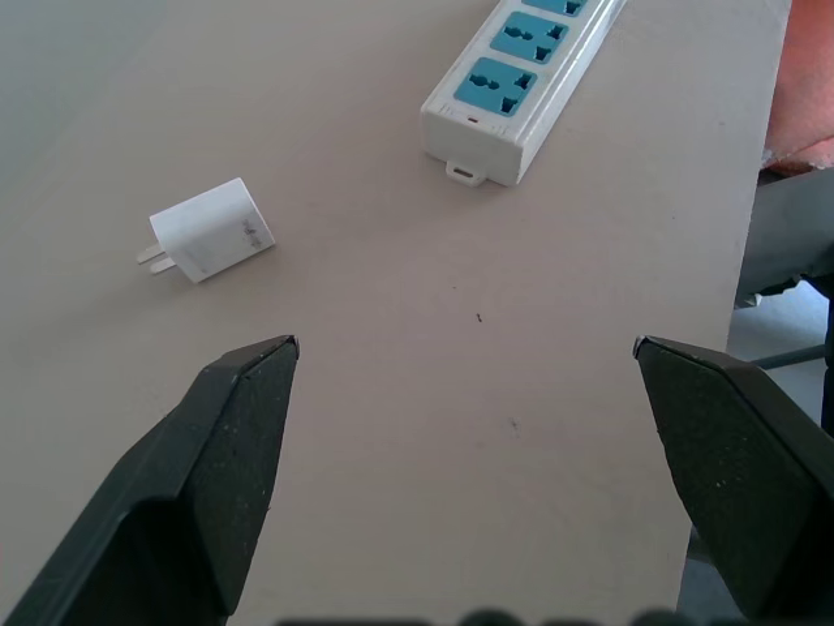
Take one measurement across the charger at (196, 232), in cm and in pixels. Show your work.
Physical span ~ 3.7 cm
Edge pixels: (181, 202), (216, 272)
Span in the image = sqrt((216 - 181)**2 + (272 - 202)**2) = 78 px
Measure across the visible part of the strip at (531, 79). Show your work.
Physical span ~ 6.0 cm
Edge pixels: (470, 43), (567, 101)
Span in the image = sqrt((567 - 470)**2 + (101 - 43)**2) = 113 px
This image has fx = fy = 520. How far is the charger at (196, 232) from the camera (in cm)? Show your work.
Depth = focal length * physical span / span in the image = 520 * 3.7 / 78 = 24.7 cm
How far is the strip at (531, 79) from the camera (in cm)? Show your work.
Depth = focal length * physical span / span in the image = 520 * 6.0 / 113 = 27.6 cm
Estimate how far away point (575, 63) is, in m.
0.264
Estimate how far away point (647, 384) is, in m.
0.100
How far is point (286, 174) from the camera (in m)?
0.283
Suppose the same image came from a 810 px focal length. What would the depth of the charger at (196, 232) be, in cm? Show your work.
Depth = focal length * physical span / span in the image = 810 * 3.7 / 78 = 38.4 cm
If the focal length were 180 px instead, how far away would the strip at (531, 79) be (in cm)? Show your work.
Depth = focal length * physical span / span in the image = 180 * 6.0 / 113 = 9.6 cm
